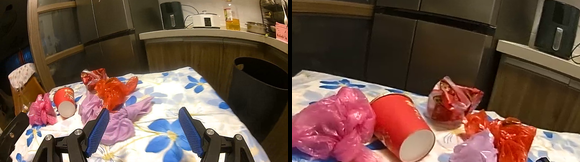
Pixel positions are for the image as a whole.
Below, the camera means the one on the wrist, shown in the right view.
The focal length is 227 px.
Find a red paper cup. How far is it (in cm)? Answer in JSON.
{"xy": [403, 129], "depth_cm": 25.6}
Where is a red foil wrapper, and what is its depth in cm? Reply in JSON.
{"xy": [451, 100], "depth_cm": 35.6}
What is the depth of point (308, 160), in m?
0.21
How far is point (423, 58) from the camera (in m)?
1.02
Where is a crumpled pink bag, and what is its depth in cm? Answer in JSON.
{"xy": [333, 126], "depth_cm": 22.2}
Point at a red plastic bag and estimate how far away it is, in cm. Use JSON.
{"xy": [513, 148], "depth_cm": 28.0}
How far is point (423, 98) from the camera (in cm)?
49.3
